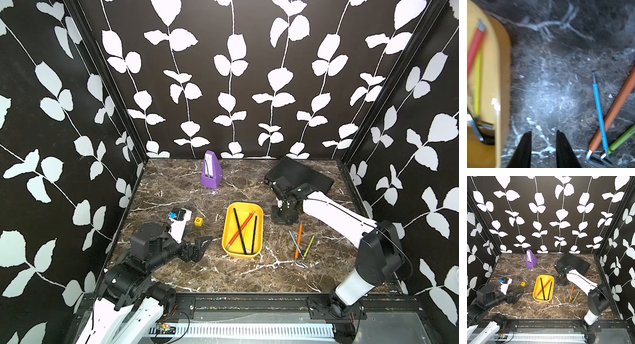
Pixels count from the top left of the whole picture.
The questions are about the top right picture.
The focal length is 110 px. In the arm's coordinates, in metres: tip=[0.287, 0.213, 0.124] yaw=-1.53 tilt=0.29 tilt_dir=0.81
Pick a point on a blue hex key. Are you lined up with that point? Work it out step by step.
Blue hex key: pixel (599, 113)
Where the gripper would land: (555, 85)
Offset right in the image ~ 0.077 m
Offset up in the image ~ -0.039 m
Image right, in the arm's axes = (cos(yaw), sin(yaw)) = (cos(-1.53), sin(-1.53)) = (0.041, -0.999)
Image up, in the arm's axes = (-sin(yaw), cos(yaw)) = (0.999, 0.041)
Move = offset right * image right + offset up * image up = 0.077 * (0.041, -0.999) + (-0.039) * (0.999, 0.041) = (-0.036, -0.079) m
New position = tip + move = (0.287, 0.213) + (-0.036, -0.079) = (0.251, 0.134) m
Distance to move = sqrt((-0.036)**2 + (-0.079)**2) = 0.087 m
Lined up (within 0.02 m)? 0.087 >= 0.02, so no
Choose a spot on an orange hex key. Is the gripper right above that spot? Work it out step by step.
Orange hex key: pixel (619, 105)
Where the gripper would land: (555, 85)
Offset right in the image ~ 0.104 m
Offset up in the image ~ -0.019 m
Image right, in the arm's axes = (cos(yaw), sin(yaw)) = (cos(-1.53), sin(-1.53)) = (0.041, -0.999)
Image up, in the arm's axes = (-sin(yaw), cos(yaw)) = (0.999, 0.041)
Move = offset right * image right + offset up * image up = 0.104 * (0.041, -0.999) + (-0.019) * (0.999, 0.041) = (-0.015, -0.105) m
New position = tip + move = (0.287, 0.213) + (-0.015, -0.105) = (0.272, 0.108) m
Distance to move = sqrt((-0.015)**2 + (-0.105)**2) = 0.106 m
Lined up (within 0.02 m)? 0.106 >= 0.02, so no
